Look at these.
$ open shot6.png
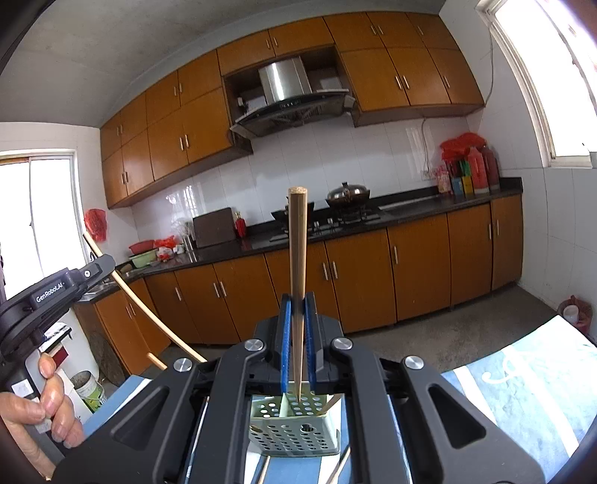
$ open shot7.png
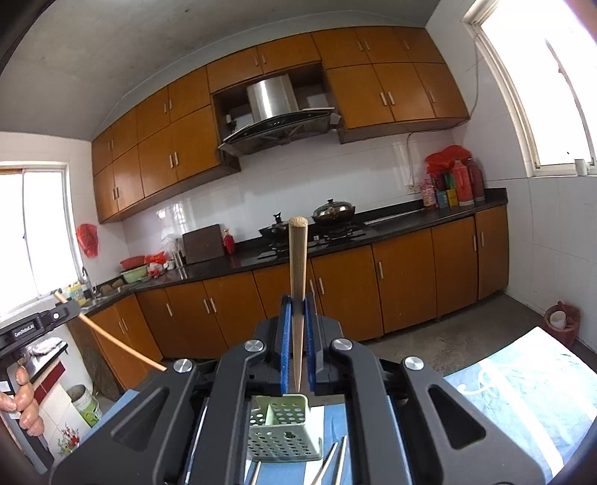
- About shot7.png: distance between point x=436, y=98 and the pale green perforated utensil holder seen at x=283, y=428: 203 centimetres
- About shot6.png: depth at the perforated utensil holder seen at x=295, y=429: 22 centimetres
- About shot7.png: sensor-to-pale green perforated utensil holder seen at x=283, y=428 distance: 24 centimetres
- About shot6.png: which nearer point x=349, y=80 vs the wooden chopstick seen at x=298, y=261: the wooden chopstick seen at x=298, y=261
